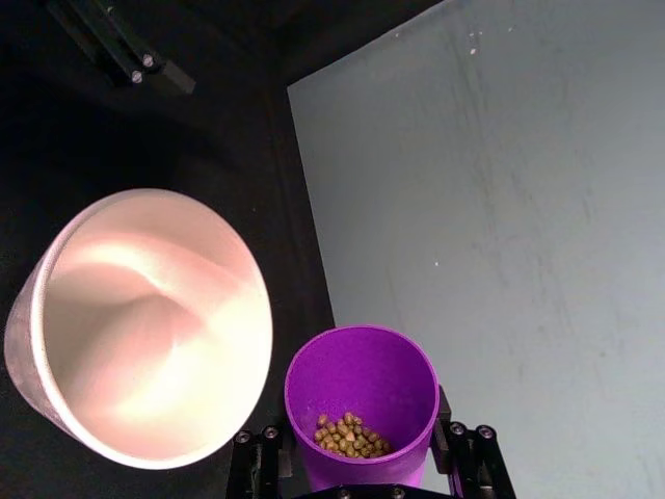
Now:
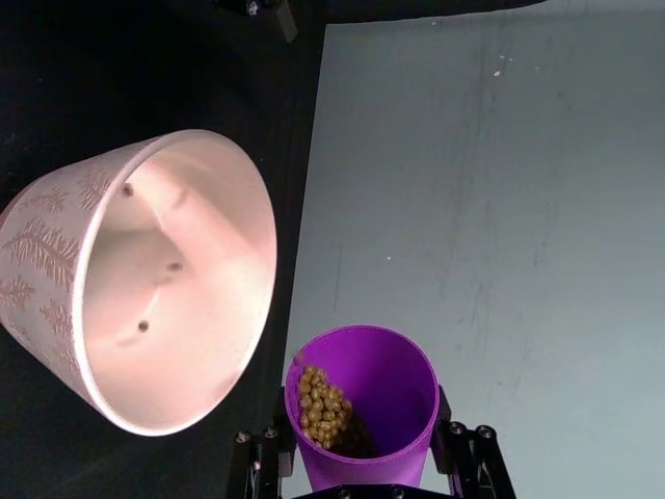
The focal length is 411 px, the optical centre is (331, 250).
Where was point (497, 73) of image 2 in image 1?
[473, 50]
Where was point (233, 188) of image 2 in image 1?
[200, 233]
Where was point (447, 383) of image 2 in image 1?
[544, 372]
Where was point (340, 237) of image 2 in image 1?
[382, 260]
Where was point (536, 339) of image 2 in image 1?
[623, 294]
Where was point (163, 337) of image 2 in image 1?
[185, 387]
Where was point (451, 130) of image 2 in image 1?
[450, 120]
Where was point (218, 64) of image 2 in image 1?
[182, 140]
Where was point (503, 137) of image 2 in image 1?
[503, 106]
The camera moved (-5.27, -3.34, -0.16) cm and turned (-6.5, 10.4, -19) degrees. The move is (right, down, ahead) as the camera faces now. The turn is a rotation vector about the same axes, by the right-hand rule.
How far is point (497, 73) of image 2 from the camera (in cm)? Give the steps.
Same point in image 1: (473, 50)
Lens distortion: small
Without the rotation = (473, 50) rotated by (6.5, -10.4, 19) degrees = (464, 50)
Disparity in x = 464 - 497 = -33 px
Pixels from centre = 464 - 331 = 133 px
Depth = (focal length × move right - pixels from centre × move ahead) / disparity = (411 × (-5.27) - 133 × (-0.16)) / (-33) = (-2165.97 - (-21.28)) / (-33) = -2144.69 / (-33) = 65.0 cm
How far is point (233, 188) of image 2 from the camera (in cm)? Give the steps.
Same point in image 1: (200, 233)
Lens distortion: small
Without the rotation = (200, 233) rotated by (6.5, -10.4, 19) degrees = (132, 124)
Disparity in x = 132 - 233 = -101 px
Pixels from centre = 132 - 331 = -199 px
Depth = (focal length × move right - pixels from centre × move ahead) / disparity = (411 × (-5.27) - (-199) × (-0.16)) / (-101) = (-2165.97 - 31.84) / (-101) = -2197.81 / (-101) = 21.8 cm
